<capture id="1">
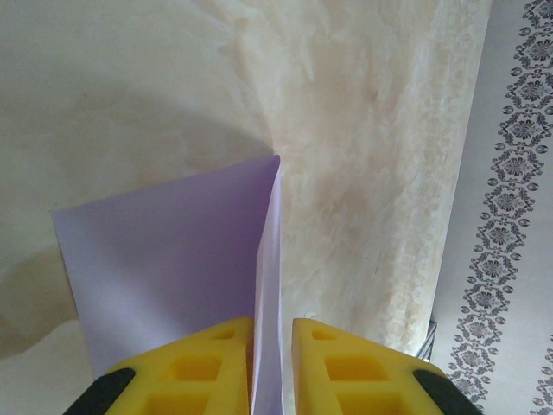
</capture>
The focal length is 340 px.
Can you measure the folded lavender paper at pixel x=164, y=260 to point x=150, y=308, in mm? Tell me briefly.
Straight line: 18 mm.
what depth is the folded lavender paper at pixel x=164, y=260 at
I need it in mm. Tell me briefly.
Depth: 120 mm.
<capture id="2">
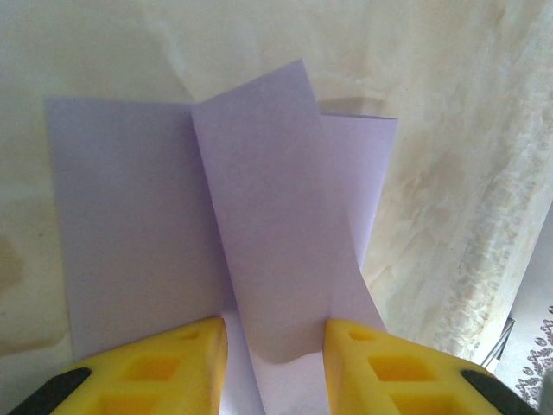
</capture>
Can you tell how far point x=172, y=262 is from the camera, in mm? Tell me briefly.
Close to 77 mm.
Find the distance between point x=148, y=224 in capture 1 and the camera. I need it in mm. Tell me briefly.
Around 112 mm.
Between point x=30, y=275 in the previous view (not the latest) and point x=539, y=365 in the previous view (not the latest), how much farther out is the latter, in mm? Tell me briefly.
Close to 476 mm.
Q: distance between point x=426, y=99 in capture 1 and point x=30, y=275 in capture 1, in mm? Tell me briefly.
approx 349 mm
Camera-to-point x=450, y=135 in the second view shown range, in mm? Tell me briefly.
Roughly 158 mm from the viewpoint.
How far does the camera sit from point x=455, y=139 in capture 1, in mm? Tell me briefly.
Maybe 474 mm.
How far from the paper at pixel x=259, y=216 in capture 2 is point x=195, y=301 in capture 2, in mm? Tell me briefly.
approx 28 mm
